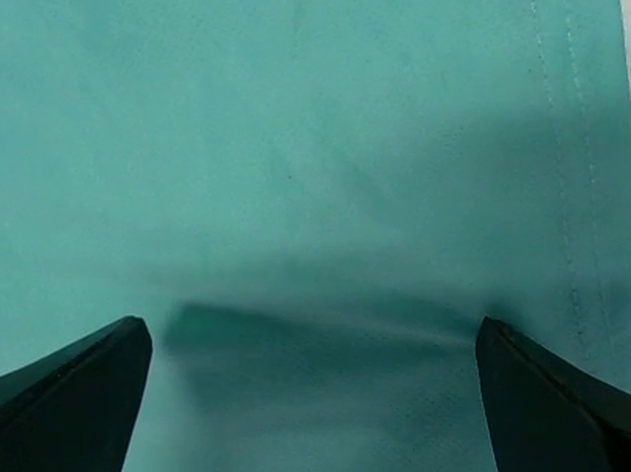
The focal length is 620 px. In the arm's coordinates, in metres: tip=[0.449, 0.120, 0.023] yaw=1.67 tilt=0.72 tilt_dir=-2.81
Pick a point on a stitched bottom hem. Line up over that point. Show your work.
Stitched bottom hem: pixel (565, 116)
Going straight down, the gripper lands at: (320, 323)
Offset right in the image ~ 0.056 m
Offset up in the image ~ 0.052 m
Image right, in the arm's axes = (cos(yaw), sin(yaw)) = (cos(1.67), sin(1.67)) = (-0.099, 0.995)
Image up, in the arm's axes = (-sin(yaw), cos(yaw)) = (-0.995, -0.099)
Move = offset right * image right + offset up * image up = 0.056 * (-0.099, 0.995) + 0.052 * (-0.995, -0.099) = (-0.057, 0.051) m
Target = tip + move = (0.449, 0.120) + (-0.057, 0.051) = (0.392, 0.171) m
Distance to move = sqrt((-0.057)**2 + 0.051**2) = 0.076 m
Lined up already (within 0.02 m)? 0.076 >= 0.02, so no
